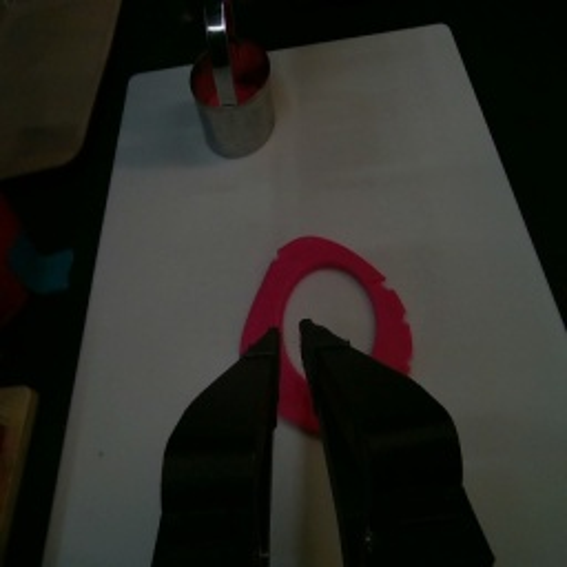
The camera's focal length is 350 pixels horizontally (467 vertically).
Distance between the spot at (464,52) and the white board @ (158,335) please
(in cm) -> 29.3 cm
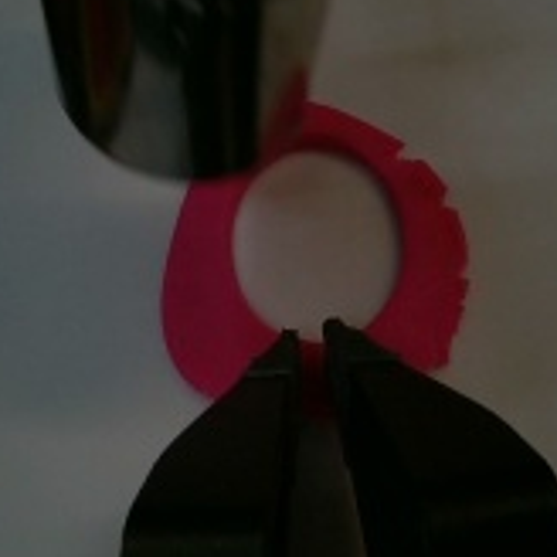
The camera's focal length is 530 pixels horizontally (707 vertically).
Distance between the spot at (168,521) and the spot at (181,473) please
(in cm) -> 0.9 cm
